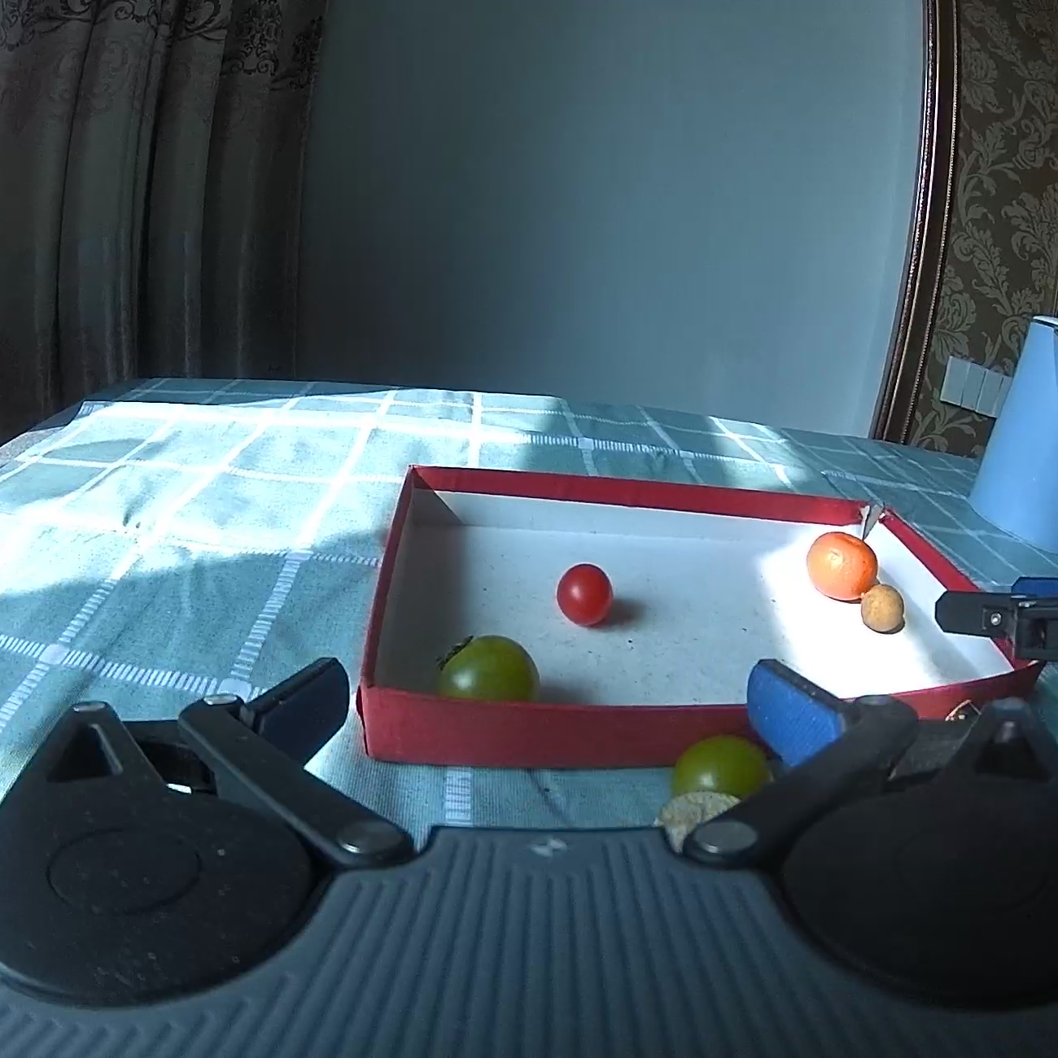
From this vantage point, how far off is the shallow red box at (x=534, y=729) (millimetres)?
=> 183
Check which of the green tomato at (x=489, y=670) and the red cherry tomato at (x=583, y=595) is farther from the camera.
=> red cherry tomato
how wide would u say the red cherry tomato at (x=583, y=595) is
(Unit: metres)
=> 0.026
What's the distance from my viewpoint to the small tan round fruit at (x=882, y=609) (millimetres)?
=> 293
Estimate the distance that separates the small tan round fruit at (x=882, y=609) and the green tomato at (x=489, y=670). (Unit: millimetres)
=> 224
